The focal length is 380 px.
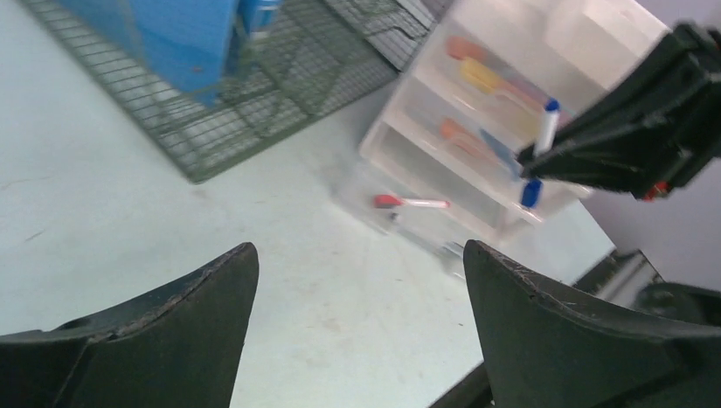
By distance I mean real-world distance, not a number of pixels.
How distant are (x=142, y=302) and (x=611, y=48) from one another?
1.328 feet

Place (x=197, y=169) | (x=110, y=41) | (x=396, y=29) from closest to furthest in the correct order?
1. (x=197, y=169)
2. (x=110, y=41)
3. (x=396, y=29)

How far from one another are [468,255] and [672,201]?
2.176 ft

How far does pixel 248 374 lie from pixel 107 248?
0.147 metres

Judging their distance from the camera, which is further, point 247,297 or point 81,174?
point 81,174

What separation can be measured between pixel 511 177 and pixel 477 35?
18.0 cm

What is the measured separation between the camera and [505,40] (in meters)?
0.324

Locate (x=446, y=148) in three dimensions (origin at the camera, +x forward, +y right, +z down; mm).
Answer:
(431, 98, -63)

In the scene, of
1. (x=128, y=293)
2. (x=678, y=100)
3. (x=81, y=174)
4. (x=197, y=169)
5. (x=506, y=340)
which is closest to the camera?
(x=506, y=340)

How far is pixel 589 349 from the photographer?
0.217 feet

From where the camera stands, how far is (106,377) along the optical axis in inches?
2.43

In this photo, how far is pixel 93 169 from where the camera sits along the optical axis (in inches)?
12.59

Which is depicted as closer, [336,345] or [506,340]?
[506,340]

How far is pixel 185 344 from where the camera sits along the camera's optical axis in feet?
0.292

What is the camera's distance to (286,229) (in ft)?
1.222

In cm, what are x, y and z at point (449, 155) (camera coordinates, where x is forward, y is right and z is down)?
(42.9, 10.2, -5.5)

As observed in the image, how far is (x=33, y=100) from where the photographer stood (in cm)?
33.0

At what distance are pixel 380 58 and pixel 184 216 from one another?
0.426 metres

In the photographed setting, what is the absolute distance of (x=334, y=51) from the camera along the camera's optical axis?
0.569 m

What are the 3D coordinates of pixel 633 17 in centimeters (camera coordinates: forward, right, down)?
(38.8, 28.5, -19.6)

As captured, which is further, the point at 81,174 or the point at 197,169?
the point at 197,169

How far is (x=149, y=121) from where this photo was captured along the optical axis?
36.5 cm

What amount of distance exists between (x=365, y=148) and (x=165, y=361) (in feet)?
1.364
